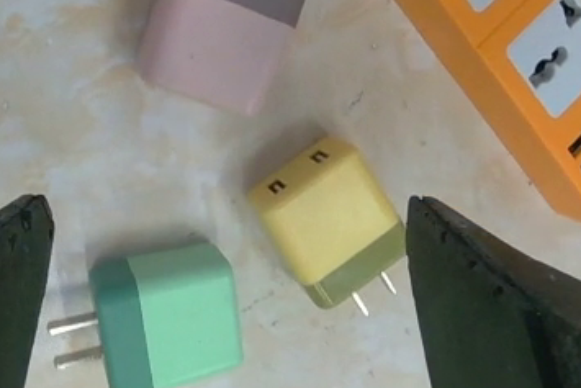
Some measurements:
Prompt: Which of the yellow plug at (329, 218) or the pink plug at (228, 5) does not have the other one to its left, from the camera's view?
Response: the pink plug

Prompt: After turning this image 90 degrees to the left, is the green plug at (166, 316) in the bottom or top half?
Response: bottom

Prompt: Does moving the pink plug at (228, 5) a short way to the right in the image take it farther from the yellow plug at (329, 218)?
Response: no

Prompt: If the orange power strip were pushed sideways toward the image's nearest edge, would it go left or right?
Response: right

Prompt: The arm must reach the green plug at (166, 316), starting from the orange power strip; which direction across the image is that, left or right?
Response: left

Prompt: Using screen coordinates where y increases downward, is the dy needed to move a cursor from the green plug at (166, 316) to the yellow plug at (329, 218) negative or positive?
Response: negative

